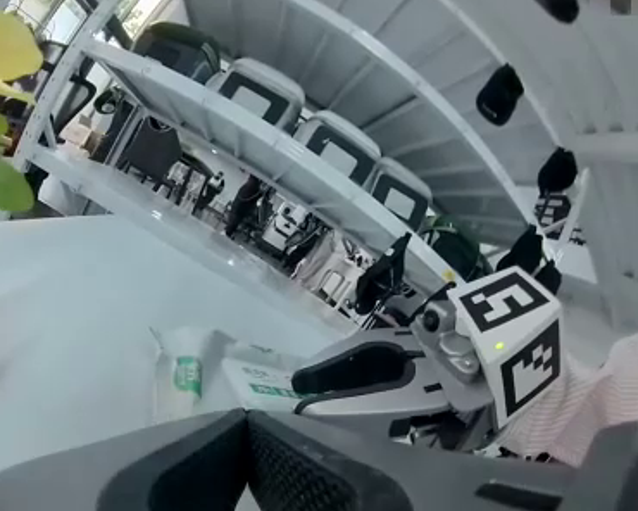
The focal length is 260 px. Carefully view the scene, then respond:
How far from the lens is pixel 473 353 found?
6.68 inches

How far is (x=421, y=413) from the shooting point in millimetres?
153

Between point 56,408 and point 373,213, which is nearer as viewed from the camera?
point 56,408

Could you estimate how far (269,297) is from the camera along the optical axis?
75.5 cm

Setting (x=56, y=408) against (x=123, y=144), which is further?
(x=123, y=144)

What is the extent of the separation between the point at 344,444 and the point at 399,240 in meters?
0.730

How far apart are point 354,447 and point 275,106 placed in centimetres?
90.5

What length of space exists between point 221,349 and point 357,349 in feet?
0.379

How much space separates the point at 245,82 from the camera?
0.750 m

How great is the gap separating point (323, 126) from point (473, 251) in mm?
780

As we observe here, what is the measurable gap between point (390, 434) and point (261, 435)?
0.114 metres

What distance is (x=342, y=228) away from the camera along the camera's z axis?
1269 mm

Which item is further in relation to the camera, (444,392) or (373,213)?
(373,213)

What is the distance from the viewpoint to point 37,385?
75 millimetres

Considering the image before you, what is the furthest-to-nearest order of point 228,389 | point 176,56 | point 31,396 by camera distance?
point 176,56 > point 228,389 > point 31,396

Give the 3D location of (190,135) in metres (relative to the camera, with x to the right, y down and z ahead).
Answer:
(-0.561, -0.579, 1.063)

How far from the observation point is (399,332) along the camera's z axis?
0.235m

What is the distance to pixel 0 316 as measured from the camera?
0.273 ft

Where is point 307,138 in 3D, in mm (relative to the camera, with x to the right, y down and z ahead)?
(-23, -373, 821)

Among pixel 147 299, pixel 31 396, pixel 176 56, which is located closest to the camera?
pixel 31 396

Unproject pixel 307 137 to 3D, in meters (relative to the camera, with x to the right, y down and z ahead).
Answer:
(-0.023, -0.379, 0.821)

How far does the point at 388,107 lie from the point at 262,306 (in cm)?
89.1

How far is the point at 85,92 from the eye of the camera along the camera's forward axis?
0.861 meters
